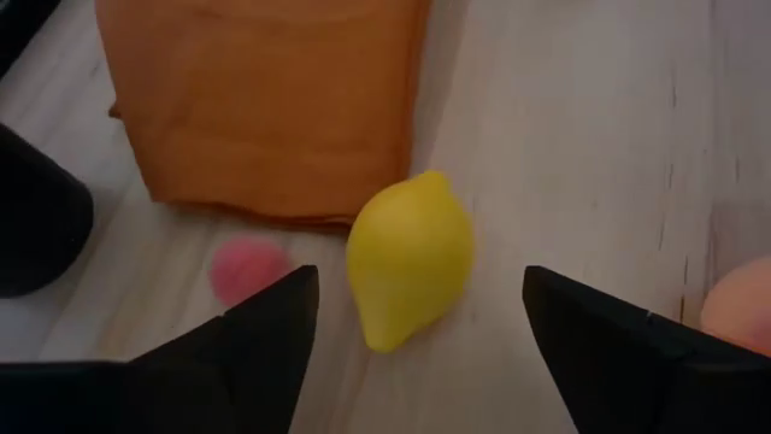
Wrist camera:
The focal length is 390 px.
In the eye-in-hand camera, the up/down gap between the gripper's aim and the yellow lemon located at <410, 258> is 0.004m up.
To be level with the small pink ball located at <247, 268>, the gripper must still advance 0.033m.
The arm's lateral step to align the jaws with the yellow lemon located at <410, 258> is 0.003m to the left.
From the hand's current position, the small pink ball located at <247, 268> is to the left.
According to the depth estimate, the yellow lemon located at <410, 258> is 0.119m from the camera.
